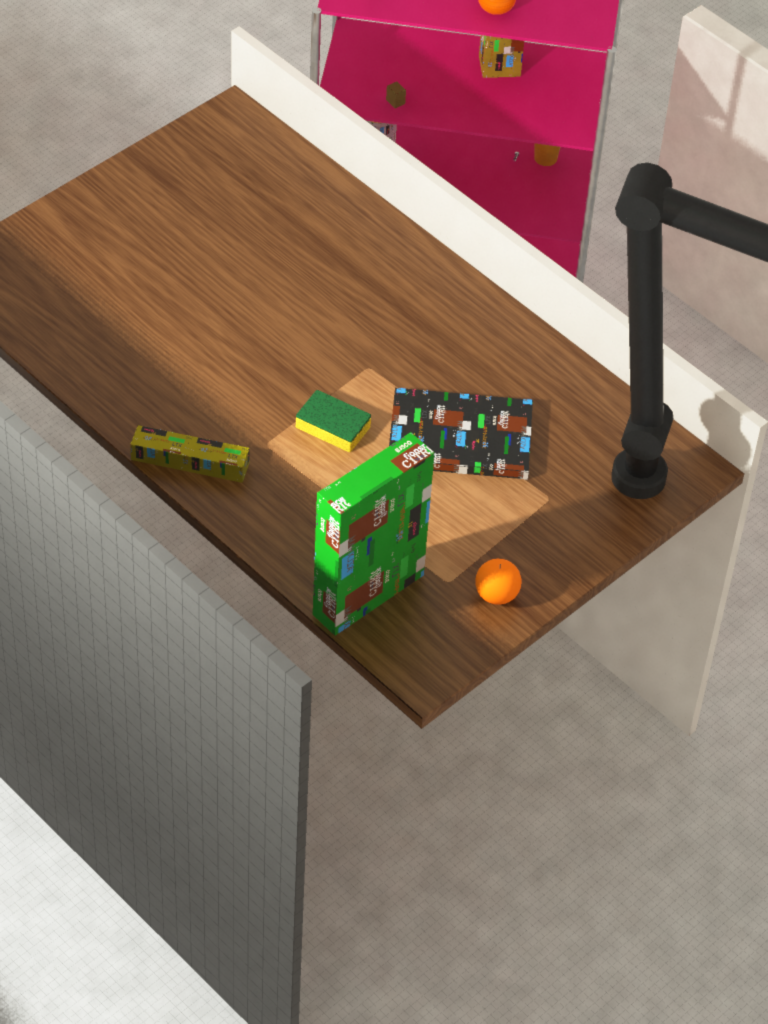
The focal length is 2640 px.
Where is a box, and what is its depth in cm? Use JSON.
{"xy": [190, 453], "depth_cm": 442.1}
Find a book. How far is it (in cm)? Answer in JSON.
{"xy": [467, 430], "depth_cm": 450.6}
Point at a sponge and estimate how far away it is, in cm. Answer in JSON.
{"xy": [333, 420], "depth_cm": 449.1}
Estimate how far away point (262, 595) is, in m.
5.26
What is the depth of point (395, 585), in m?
4.28
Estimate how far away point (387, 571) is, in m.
4.23
